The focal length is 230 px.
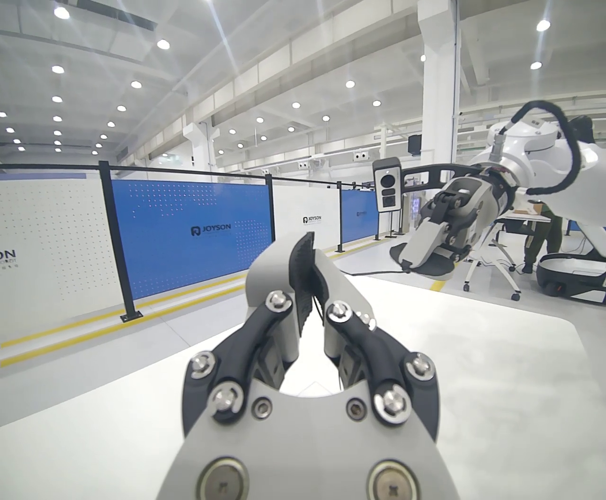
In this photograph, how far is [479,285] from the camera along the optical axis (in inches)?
80.41

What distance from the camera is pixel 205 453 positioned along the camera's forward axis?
0.050 meters

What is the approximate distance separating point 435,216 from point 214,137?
6.316 metres

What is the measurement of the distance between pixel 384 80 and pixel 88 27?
15.337 ft

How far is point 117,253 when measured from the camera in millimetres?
1564

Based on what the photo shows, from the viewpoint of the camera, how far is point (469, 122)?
13.556 feet

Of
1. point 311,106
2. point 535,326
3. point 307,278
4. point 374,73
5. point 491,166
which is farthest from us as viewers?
point 311,106

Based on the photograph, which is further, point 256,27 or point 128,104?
point 128,104

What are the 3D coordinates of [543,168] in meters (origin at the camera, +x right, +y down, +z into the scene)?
(0.284, -0.098, 0.251)

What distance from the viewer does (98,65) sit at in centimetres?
329.9

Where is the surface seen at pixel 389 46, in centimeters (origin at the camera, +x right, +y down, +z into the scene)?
(130.4, -329.0, 346.3)

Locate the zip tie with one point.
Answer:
(373, 271)

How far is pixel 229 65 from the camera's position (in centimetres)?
389.1

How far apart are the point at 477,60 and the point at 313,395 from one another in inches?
210.97

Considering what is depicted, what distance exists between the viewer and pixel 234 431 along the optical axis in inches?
2.14

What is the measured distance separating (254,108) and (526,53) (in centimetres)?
518.1

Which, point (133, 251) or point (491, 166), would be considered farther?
point (133, 251)

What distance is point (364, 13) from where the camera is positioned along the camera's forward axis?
9.950 ft
